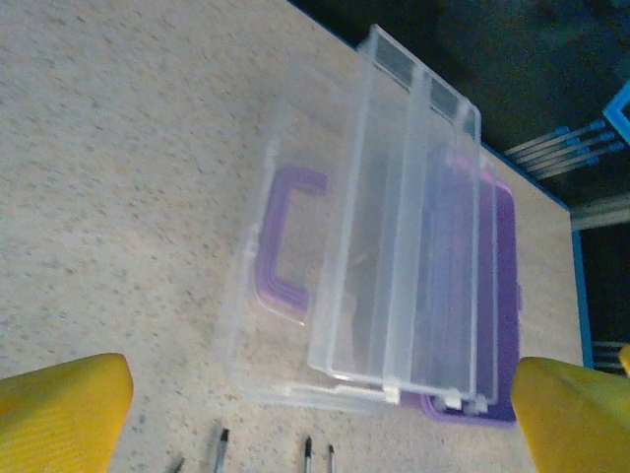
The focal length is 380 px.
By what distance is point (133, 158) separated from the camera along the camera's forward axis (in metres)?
0.275

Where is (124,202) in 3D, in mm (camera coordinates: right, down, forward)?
(-132, -23, 265)

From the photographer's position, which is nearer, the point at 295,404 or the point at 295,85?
the point at 295,404

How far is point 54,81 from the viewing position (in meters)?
0.253

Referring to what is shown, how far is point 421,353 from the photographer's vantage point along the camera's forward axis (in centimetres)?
26.6

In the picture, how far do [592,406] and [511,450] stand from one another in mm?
520

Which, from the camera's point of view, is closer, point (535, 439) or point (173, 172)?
point (535, 439)

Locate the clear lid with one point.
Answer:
(394, 227)

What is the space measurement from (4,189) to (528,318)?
0.633 metres

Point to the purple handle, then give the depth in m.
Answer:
(272,236), 0.331 m

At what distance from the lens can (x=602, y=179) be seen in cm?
68.2

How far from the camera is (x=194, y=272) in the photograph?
28.5 cm

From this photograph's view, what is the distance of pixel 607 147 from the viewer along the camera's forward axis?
598 mm

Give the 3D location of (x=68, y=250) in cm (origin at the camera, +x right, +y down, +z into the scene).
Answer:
(-15.6, 0.9, 24.0)

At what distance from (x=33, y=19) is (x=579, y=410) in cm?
34.7

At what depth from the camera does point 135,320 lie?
25.5 cm

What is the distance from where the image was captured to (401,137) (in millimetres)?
293

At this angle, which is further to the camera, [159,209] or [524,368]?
[159,209]

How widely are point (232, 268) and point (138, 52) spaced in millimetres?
181
